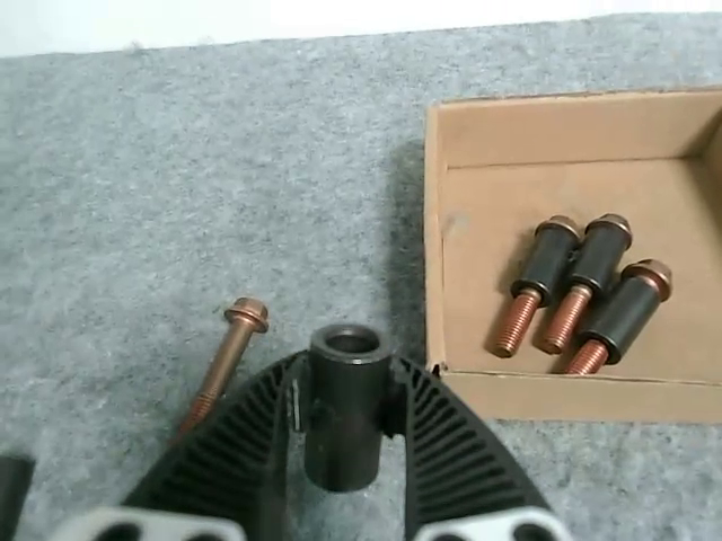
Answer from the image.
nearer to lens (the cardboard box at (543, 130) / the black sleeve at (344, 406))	The black sleeve
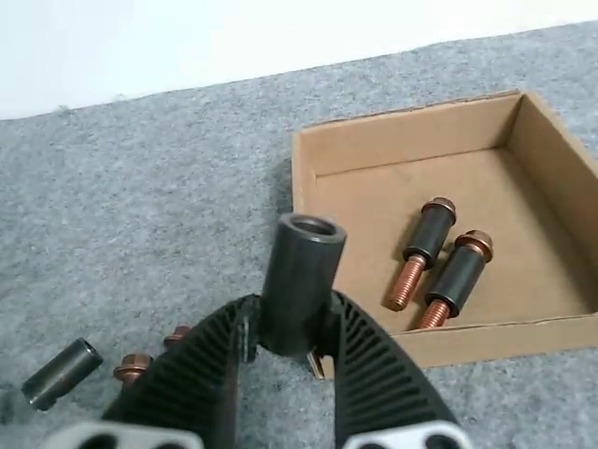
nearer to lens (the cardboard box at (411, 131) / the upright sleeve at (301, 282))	The upright sleeve
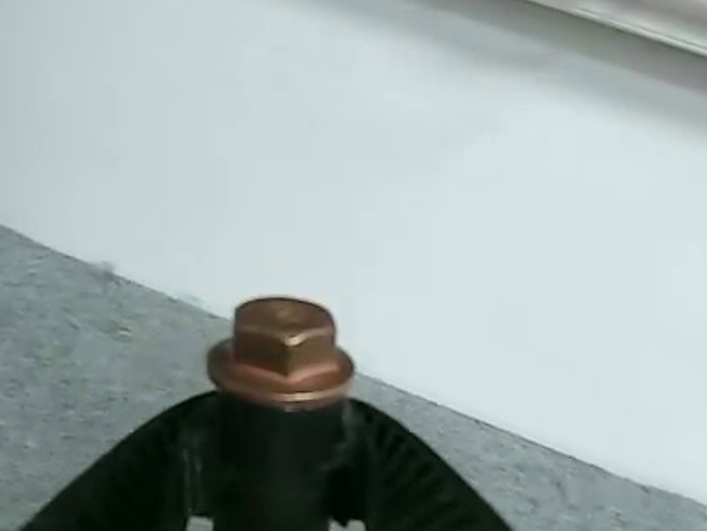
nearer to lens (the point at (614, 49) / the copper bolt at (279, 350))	The copper bolt at (279, 350)
